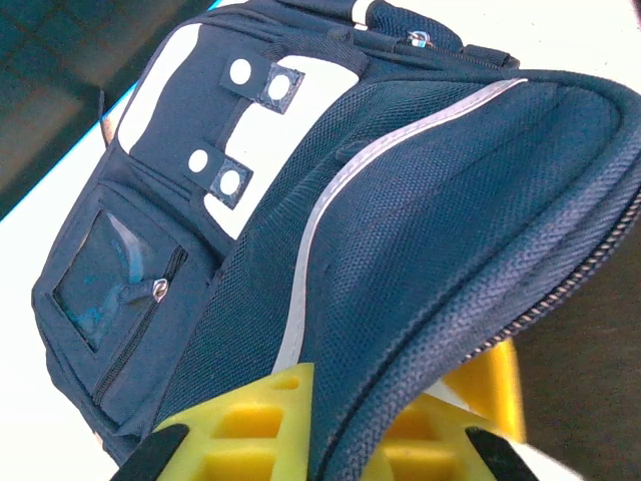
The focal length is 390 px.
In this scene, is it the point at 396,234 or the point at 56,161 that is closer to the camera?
the point at 396,234

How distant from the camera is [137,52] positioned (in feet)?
1.40

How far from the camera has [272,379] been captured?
8.0 centimetres

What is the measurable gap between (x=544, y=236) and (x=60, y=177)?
48.0cm

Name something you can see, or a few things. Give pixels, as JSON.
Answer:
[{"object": "small clear-fronted side pocket", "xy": [110, 280]}]

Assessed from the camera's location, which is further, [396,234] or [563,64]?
[563,64]

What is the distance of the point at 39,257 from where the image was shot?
0.40 meters

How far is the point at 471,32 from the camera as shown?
0.33 meters

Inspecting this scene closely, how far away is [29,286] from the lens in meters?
0.39

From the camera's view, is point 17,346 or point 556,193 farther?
point 17,346

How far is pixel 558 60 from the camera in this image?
0.980ft

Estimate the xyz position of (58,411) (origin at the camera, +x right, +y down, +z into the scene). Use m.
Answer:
(-0.231, 0.151, 0.339)

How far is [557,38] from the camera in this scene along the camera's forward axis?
0.997ft

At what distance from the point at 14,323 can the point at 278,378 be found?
42.3cm

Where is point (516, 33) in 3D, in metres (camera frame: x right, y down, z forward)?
(0.160, -0.168, 0.314)

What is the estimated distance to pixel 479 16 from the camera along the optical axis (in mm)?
328

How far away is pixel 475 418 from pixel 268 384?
0.126ft

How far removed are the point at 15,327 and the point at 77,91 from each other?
24.9 cm
